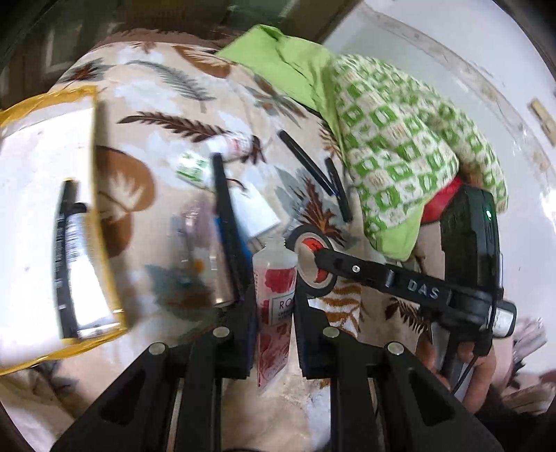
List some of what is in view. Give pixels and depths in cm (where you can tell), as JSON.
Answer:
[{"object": "white hand cream tube", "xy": [276, 278], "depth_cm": 10.3}, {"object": "long black bar", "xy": [226, 216], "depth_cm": 18.7}, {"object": "leaf-patterned blanket", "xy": [167, 115], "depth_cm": 23.3}, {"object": "dark tube", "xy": [62, 266]}, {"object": "white charger", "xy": [259, 212], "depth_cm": 21.7}, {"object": "tape roll", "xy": [301, 237], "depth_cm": 18.6}]

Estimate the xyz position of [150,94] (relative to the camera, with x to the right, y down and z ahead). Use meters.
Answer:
(-0.189, -0.212, 0.231)

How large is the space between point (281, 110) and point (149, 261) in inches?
14.46

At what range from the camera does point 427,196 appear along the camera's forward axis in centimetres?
30.7

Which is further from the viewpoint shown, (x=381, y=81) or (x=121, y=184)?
(x=381, y=81)

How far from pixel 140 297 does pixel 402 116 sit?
0.447 m

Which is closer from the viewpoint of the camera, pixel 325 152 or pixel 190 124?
pixel 190 124

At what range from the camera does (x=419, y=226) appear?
359 millimetres

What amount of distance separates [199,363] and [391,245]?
366 millimetres

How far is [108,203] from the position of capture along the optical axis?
154 mm

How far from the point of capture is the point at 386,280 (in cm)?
12.0

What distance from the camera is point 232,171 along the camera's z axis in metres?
0.255

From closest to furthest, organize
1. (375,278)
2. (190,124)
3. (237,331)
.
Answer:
(237,331) < (375,278) < (190,124)

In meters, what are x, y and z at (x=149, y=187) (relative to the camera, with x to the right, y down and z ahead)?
(-0.128, -0.048, 0.187)

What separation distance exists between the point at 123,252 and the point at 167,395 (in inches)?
5.45

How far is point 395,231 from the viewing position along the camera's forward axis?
33.5 centimetres

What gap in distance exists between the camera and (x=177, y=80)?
278 millimetres

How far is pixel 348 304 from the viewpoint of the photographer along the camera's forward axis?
23.8 cm
